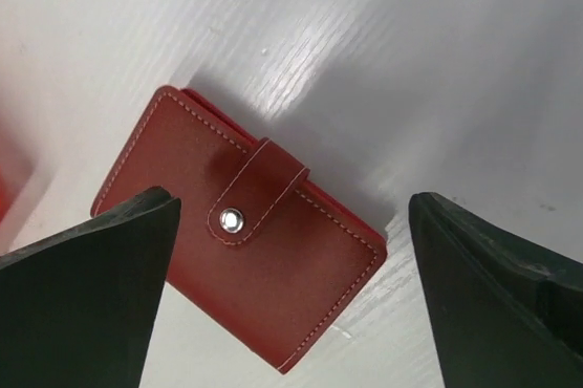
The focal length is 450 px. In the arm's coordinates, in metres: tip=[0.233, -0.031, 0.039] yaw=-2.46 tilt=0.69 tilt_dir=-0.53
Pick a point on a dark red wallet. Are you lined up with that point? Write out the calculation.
Dark red wallet: at (279, 255)
Going straight down, the gripper lands at: (304, 182)
Gap right in the image ≈ -0.008 m
Gap up in the image ≈ -0.029 m
Image right, in the arm's axes = (cos(yaw), sin(yaw)) = (cos(-2.46), sin(-2.46)) = (-0.777, -0.630)
Image up, in the arm's axes = (-sin(yaw), cos(yaw)) = (0.630, -0.777)
Move = gap right × image right + gap up × image up = -0.008 × (-0.777, -0.630) + (-0.029) × (0.630, -0.777) = (-0.012, 0.028) m
Goal = tip + move = (0.233, -0.031) + (-0.012, 0.028) = (0.221, -0.003) m
Length of the move = √((-0.012)² + 0.028²) = 0.030 m
Lined up (within 0.02 m)? 0.030 ≥ 0.02, so no
